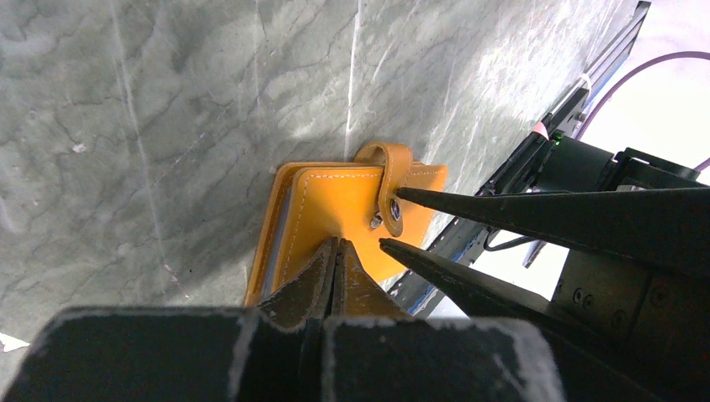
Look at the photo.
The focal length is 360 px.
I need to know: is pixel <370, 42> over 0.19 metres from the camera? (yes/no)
No.
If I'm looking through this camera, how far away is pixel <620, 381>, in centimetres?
Around 8.6 centimetres.
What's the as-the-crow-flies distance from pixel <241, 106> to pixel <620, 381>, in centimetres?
I'd say 12.4 centimetres.
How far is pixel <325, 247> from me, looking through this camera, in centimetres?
I'd estimate 12.9 centimetres.
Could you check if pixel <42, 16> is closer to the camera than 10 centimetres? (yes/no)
Yes.
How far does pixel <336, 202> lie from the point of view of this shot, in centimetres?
It's 14.0 centimetres away.
